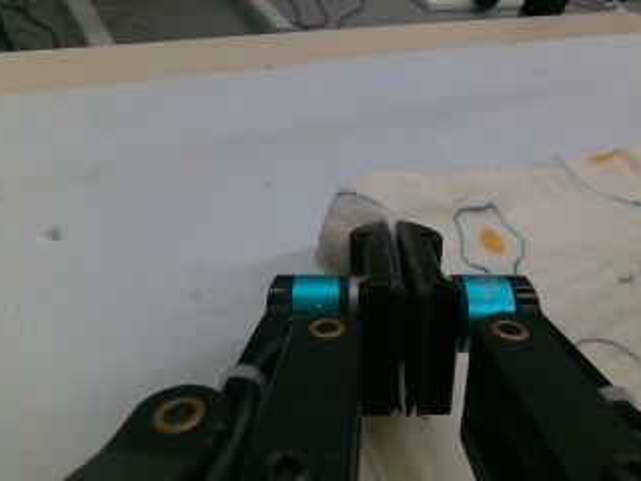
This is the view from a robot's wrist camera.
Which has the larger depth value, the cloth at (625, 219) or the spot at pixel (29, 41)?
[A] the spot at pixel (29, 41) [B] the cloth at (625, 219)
[A]
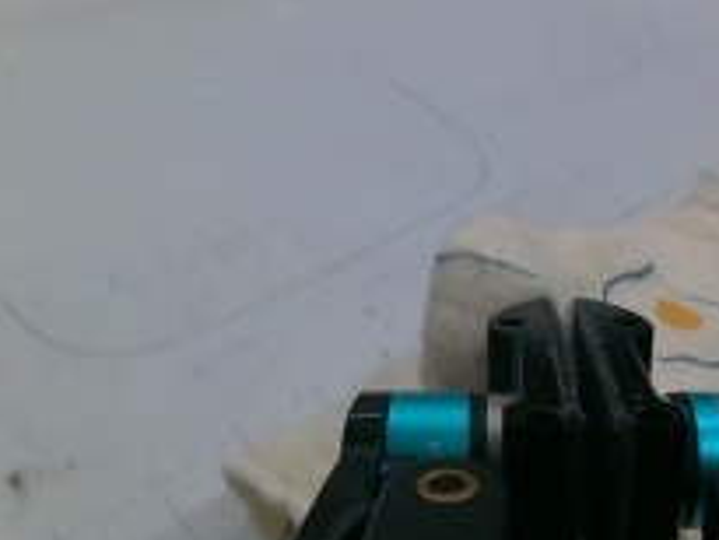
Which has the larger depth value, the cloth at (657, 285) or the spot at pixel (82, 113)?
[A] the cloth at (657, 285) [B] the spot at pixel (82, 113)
[B]
